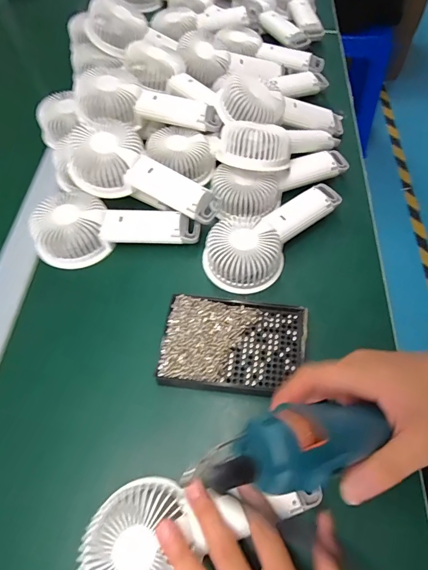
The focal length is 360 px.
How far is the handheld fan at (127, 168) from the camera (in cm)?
41.5
